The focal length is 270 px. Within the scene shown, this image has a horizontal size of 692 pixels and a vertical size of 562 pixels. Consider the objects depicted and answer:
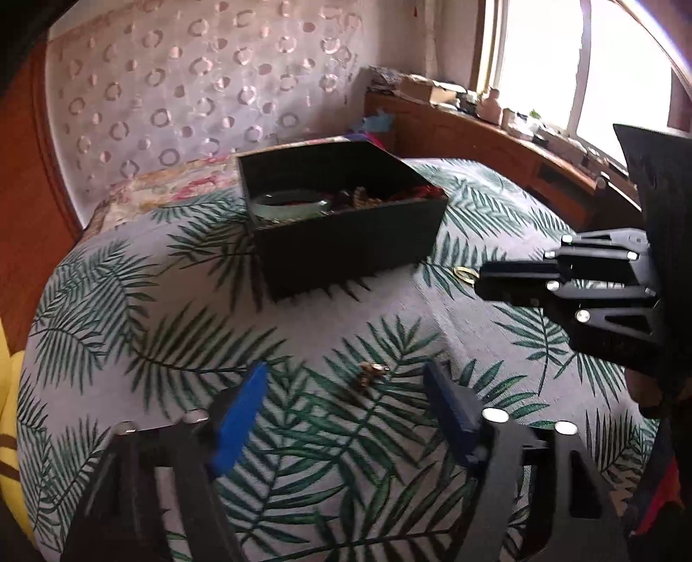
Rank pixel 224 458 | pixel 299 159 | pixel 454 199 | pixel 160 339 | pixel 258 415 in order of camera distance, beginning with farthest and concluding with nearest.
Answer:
pixel 454 199 → pixel 299 159 → pixel 160 339 → pixel 258 415 → pixel 224 458

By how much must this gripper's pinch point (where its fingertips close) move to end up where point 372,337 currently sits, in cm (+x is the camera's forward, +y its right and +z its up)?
(2.4, 1.6, 1.0)

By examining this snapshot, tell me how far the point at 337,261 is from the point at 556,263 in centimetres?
13.7

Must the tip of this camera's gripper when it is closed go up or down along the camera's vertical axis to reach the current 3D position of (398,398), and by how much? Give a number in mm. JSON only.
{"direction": "down", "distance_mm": 20}

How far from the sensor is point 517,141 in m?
0.938

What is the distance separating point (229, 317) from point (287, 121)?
2.044m

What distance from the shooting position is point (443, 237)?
225 millimetres

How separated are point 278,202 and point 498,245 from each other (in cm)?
21.2

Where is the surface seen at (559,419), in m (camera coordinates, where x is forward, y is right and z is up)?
(0.114, 0.136, -0.080)

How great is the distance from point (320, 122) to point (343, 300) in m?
2.107

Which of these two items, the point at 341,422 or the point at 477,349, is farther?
the point at 477,349

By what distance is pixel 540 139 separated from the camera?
1.013 metres

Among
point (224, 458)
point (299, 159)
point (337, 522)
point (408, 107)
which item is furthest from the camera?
point (408, 107)

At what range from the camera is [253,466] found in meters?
0.101

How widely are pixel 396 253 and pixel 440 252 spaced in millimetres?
53

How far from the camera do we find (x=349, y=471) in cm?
10.4

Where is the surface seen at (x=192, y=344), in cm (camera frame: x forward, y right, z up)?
(14.2, -9.4, -3.1)

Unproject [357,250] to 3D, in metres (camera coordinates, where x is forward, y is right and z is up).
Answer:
(0.163, 0.007, 0.027)

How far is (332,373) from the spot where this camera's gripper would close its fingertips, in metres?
0.012

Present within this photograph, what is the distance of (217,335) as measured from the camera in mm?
148

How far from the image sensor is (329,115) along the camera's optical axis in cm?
175.7

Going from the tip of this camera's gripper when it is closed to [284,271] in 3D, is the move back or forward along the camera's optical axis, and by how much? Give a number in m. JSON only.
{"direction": "forward", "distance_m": 0.021}

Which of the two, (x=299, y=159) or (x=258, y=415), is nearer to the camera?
(x=258, y=415)

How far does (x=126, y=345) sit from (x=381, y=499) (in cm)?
18.1

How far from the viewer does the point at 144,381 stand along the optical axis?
0.121 metres

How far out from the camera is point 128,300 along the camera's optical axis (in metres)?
0.159
